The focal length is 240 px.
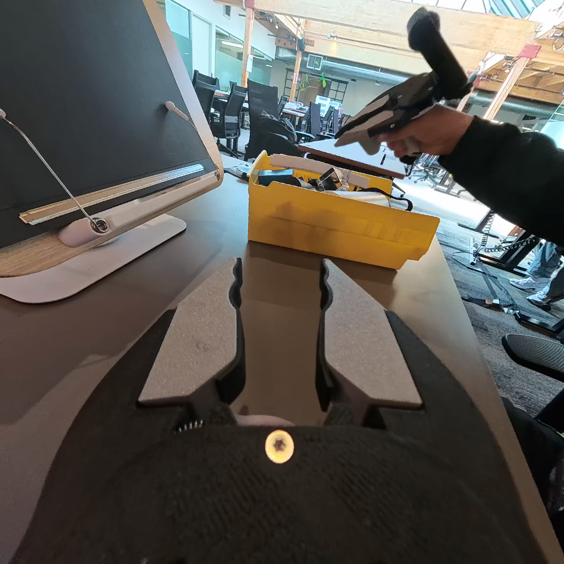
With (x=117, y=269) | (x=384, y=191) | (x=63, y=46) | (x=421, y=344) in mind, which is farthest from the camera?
(x=384, y=191)

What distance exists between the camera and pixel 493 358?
1404mm

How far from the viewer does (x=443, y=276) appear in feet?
1.392

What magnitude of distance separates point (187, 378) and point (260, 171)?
42.8cm

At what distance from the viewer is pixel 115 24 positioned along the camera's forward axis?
0.755ft

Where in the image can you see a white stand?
(159, 231)

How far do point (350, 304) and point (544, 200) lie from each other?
467 millimetres

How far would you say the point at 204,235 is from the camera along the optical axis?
37.4 centimetres

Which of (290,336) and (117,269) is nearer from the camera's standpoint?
(290,336)

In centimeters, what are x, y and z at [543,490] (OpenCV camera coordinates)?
(32.6, 26.0, 29.4)

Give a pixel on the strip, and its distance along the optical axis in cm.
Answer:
[293, 161], 45.3 cm

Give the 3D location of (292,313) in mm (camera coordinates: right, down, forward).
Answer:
(12, 37, 273)

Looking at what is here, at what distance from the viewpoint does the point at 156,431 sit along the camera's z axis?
56mm

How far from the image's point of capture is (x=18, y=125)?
0.150m

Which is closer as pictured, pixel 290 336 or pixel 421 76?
pixel 290 336

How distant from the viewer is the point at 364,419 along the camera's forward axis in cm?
6.6

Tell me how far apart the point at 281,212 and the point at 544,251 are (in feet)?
9.428

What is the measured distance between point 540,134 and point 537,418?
542 millimetres

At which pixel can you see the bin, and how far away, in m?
[335,226], 0.354 m

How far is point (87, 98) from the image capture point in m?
0.193
